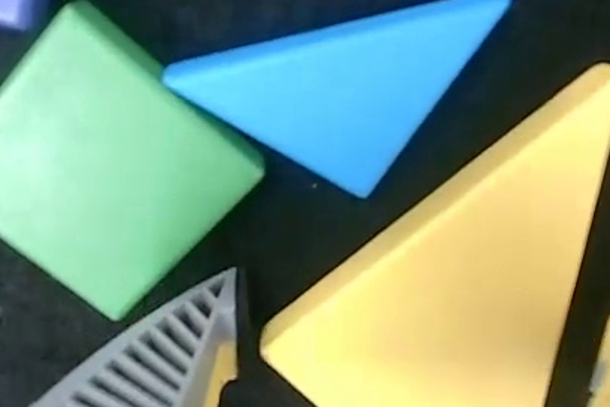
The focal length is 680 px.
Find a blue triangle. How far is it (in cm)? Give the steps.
Position in the image: (336, 97)
Endpoints: (334, 27), (372, 189)
Span in pixels = √((372 - 334)² + (189 - 27)²) = 166 px
Real span ≈ 2.3 cm
Distance from the camera = focal length · real span / span in pixels = 680 · 2.3 / 166 = 9.4 cm
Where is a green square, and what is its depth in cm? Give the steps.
Position in the image: (87, 164)
Endpoints: (1, 87), (192, 247)
Span in pixels = √((192 - 1)² + (247 - 87)²) = 249 px
Real span ≈ 3.3 cm
Distance from the camera = focal length · real span / span in pixels = 680 · 3.3 / 249 = 9.0 cm
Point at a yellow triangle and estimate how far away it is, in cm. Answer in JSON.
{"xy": [421, 345], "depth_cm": 10.9}
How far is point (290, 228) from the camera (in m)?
0.107
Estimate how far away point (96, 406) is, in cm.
9.0
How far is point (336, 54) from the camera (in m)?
0.088
